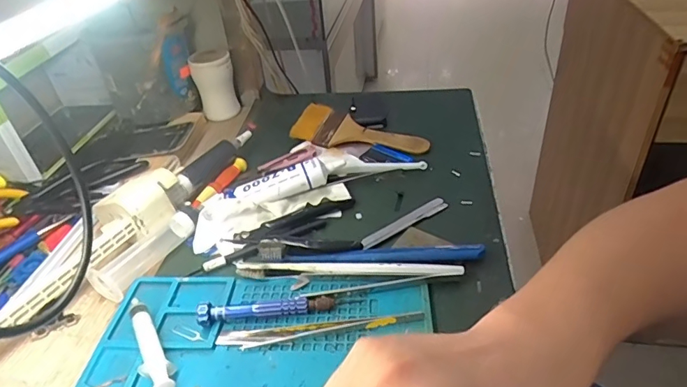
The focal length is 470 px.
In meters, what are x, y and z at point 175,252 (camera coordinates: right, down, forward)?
(-0.155, 0.055, 0.435)

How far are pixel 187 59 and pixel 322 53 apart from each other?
27.27 inches

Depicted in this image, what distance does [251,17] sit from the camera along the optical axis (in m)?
0.556

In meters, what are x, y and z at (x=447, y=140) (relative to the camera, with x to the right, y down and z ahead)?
(0.148, -0.076, 0.667)

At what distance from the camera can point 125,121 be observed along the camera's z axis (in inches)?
23.98

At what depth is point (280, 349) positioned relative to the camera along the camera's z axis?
33.9 cm

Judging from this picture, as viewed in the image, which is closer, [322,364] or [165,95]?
[322,364]

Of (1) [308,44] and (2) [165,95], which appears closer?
(2) [165,95]

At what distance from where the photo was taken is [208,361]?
0.336m

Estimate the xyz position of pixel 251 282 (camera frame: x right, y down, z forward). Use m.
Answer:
(-0.077, 0.074, 0.393)

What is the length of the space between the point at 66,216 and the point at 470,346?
42.8cm

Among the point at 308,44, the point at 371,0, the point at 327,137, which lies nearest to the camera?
the point at 327,137

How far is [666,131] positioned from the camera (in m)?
0.727

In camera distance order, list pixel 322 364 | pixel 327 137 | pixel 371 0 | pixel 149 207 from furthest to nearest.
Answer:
1. pixel 371 0
2. pixel 327 137
3. pixel 149 207
4. pixel 322 364

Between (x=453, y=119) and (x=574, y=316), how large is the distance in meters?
0.447

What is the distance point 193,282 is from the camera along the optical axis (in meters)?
0.396

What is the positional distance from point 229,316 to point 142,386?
0.073 meters

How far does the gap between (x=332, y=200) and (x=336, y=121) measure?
0.147 m

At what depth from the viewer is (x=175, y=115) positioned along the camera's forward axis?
624 millimetres

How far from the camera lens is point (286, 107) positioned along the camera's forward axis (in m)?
0.635

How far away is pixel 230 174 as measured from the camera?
51.2 centimetres

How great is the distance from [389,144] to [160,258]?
0.274 m

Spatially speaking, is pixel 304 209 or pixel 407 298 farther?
pixel 304 209
